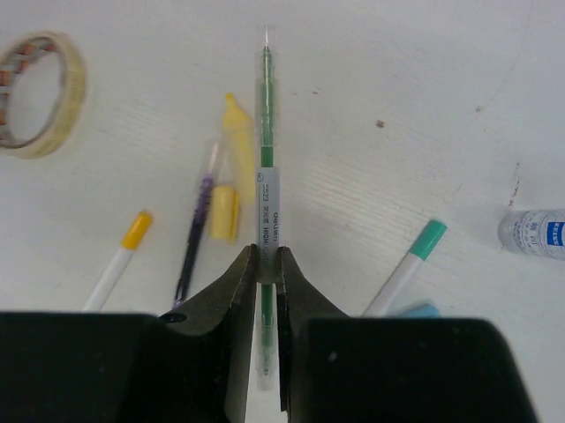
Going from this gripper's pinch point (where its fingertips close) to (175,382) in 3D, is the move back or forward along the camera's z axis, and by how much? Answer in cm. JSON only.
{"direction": "back", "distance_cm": 10.6}

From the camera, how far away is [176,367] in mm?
43

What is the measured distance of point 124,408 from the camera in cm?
3.0

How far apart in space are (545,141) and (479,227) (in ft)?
0.261

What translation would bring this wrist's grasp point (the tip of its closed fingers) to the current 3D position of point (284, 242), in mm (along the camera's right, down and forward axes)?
(8, 4, 121)

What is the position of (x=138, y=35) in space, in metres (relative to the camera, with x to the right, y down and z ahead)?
(-0.121, -0.151, 0.285)

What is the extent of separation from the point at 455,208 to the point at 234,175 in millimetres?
169

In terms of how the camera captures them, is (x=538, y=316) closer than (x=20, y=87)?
Yes

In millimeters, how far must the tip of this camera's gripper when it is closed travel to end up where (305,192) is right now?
127

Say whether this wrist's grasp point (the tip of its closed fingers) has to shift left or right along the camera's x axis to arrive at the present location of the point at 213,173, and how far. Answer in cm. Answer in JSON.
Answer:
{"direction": "left", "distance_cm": 4.9}

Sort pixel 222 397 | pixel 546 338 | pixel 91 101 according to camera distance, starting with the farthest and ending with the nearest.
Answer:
pixel 91 101
pixel 546 338
pixel 222 397

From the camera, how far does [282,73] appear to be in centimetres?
27.3

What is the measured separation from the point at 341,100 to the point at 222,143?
0.098 meters

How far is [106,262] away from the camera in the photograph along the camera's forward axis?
0.285 m

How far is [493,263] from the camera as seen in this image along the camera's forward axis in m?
0.255

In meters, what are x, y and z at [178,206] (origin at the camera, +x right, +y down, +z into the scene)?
(-0.084, -0.008, 0.279)

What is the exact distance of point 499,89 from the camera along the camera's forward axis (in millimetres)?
257

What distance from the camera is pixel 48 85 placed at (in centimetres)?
29.2

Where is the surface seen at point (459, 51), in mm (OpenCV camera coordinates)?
(134, -126, 260)

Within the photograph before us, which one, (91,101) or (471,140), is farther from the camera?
(91,101)

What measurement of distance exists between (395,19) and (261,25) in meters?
0.105

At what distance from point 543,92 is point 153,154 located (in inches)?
11.95

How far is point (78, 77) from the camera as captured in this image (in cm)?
27.9

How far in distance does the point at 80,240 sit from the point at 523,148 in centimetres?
35.7

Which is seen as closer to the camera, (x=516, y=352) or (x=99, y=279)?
(x=516, y=352)

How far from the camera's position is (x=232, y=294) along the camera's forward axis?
91 millimetres

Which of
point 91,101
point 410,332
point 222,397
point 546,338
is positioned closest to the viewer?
point 410,332
